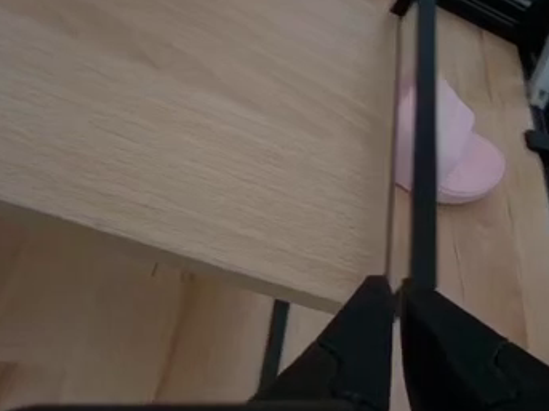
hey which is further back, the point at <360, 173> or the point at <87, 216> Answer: The point at <360, 173>.
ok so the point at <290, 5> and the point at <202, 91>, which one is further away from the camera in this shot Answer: The point at <290, 5>.
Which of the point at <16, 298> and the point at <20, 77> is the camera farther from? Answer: The point at <16, 298>.
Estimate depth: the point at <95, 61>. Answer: Roughly 8.3 inches.
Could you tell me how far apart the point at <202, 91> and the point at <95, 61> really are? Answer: Roughly 1.6 inches.
